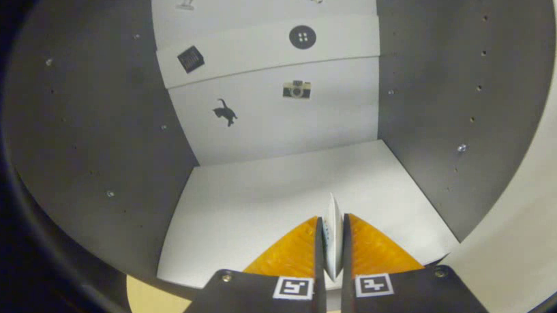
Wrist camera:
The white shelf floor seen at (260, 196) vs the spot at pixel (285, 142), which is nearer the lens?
From the camera's viewpoint, the closer of the white shelf floor seen at (260, 196) and the spot at pixel (285, 142) is the white shelf floor seen at (260, 196).
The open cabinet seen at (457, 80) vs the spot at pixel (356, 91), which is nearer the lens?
From the camera's viewpoint, the closer of the open cabinet seen at (457, 80) and the spot at pixel (356, 91) is the open cabinet seen at (457, 80).
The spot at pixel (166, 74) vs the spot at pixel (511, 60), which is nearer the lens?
From the camera's viewpoint, the closer of the spot at pixel (166, 74) and the spot at pixel (511, 60) is the spot at pixel (511, 60).
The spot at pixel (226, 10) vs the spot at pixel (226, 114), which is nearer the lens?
From the camera's viewpoint, the closer of the spot at pixel (226, 10) and the spot at pixel (226, 114) is the spot at pixel (226, 10).
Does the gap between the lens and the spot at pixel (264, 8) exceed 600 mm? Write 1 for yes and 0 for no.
0
